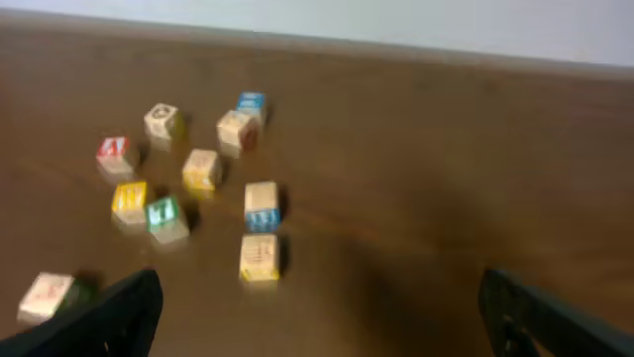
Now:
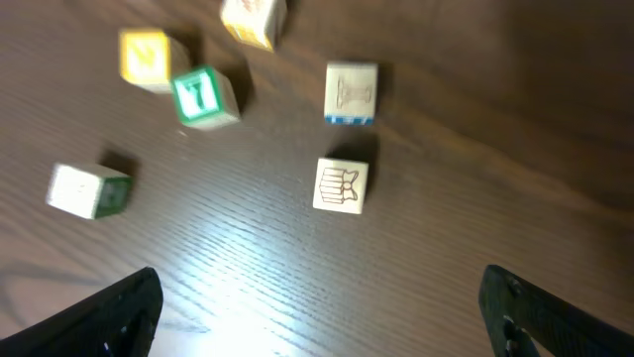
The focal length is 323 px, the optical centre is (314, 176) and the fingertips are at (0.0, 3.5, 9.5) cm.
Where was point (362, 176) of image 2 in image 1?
[273, 241]
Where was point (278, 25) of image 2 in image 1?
[218, 176]
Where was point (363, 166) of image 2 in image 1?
[273, 235]
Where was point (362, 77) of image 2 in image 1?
[266, 188]
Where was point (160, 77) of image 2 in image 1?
[137, 206]
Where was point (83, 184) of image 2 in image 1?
[56, 285]
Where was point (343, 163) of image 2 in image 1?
[258, 234]
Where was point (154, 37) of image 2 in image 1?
[139, 184]
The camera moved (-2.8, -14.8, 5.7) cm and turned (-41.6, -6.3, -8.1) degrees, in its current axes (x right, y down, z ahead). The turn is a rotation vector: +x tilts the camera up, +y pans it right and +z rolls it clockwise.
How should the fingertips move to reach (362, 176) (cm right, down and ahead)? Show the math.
Match in image 1: (273, 241)
Lens distortion: small
Corrected for the turn = (273, 241) rotated by (41.6, 6.3, 8.1) degrees = (316, -16)
Parallax in y = -16 - 176 = -192 px
Pixels from centre = -16 - 176 = -192 px
Depth = (focal length × move down - pixels from centre × move ahead) / parallax = (323 × (-14.8) - (-192) × 5.7) / (-192) = (-4780.4 - (-1094.4)) / (-192) = -3686 / (-192) = 19.2 cm
Right of the camera = (x - centre x) × depth / focal length = (362 - 314) × 19.2 / 323 = 2.9 cm
Down from the camera = (y - centre y) × depth / focal length = (176 - 176) × 19.2 / 323 = 0.0 cm
From the fingertips = (right, down, depth) - fingertips = (2.9, 0.0, 19.2) - (0.0, 3.5, 9.5) = (2.9, -3.5, 9.7) cm
Is that point where the fingertips would close? no
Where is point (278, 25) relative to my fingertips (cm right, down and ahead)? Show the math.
Match in image 1: (218, 176)
Lens distortion: small
Corrected for the turn = (218, 176) rotated by (41.6, 6.3, 8.1) degrees = (253, -123)
Parallax in y = -123 - 25 = -148 px
Pixels from centre = -123 - 176 = -299 px
Depth = (focal length × move down - pixels from centre × move ahead) / parallax = (323 × (-14.8) - (-299) × 5.7) / (-148) = (-4780.4 - (-1704.3)) / (-148) = -3076.1 / (-148) = 20.8 cm
Right of the camera = (x - centre x) × depth / focal length = (278 - 314) × 20.8 / 323 = -2.3 cm
Down from the camera = (y - centre y) × depth / focal length = (25 - 176) × 20.8 / 323 = -9.7 cm
From the fingertips = (right, down, depth) - fingertips = (-2.3, -9.7, 20.8) - (0.0, 3.5, 9.5) = (-2.3, -13.2, 11.3) cm
Is that point where the fingertips would close? no
